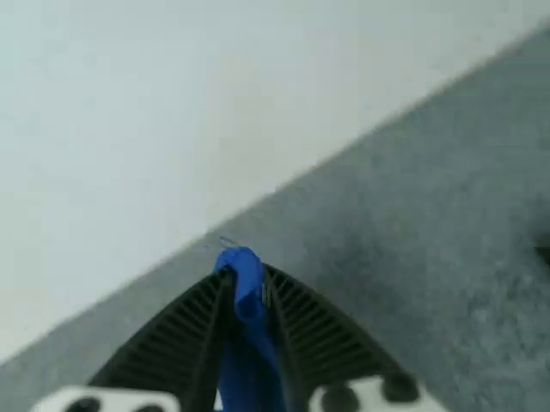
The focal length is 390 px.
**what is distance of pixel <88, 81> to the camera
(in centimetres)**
Roughly 33.2cm

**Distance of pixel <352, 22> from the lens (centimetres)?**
Roughly 41.4cm

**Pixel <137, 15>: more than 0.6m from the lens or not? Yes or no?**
No

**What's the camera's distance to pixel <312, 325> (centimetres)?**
Roughly 9.8cm

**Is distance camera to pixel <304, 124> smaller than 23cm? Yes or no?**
No

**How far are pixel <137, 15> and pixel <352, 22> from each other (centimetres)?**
Roughly 22.0cm

